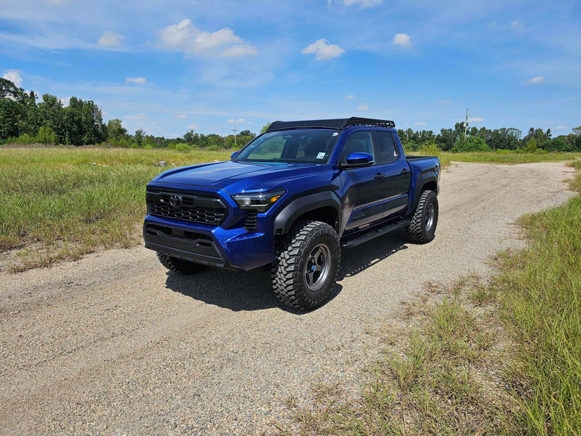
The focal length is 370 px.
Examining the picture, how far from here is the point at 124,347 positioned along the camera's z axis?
3156 mm

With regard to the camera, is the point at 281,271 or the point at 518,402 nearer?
the point at 518,402

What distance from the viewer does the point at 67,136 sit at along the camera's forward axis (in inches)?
2945

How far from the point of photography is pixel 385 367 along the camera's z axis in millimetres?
2761

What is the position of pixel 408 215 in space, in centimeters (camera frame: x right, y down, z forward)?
(200, -4, 622)

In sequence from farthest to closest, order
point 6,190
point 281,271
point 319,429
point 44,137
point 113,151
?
1. point 44,137
2. point 113,151
3. point 6,190
4. point 281,271
5. point 319,429

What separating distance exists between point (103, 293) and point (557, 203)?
35.2ft

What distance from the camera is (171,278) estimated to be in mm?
4701

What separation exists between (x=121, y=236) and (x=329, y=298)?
3815 millimetres

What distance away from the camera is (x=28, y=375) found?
2.78 meters

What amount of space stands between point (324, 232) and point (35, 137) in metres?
81.7

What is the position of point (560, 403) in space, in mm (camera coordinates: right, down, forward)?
(1497, 1026, 2030)

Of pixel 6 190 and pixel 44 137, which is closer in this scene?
pixel 6 190

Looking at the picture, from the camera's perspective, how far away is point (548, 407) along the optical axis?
2165 millimetres

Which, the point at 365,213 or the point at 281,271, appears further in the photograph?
the point at 365,213

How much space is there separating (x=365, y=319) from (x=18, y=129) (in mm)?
91135

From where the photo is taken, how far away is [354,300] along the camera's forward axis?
410 cm

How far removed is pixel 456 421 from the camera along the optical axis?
7.16 feet

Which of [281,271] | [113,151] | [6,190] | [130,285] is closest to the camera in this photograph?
[281,271]

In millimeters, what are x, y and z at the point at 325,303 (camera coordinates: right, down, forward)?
(386, 939, 4054)

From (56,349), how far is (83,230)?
3.60 metres

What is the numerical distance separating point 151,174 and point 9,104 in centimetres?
8348

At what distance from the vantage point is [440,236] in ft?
22.6
